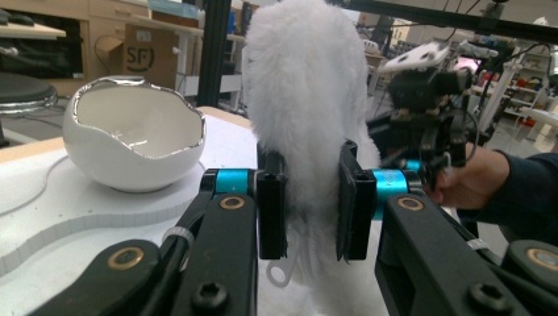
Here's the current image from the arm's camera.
farther from camera (point (171, 73) vs point (308, 75)):
Point (171, 73).
line length the fur near (305, 99) to point (357, 266):
6 centimetres.
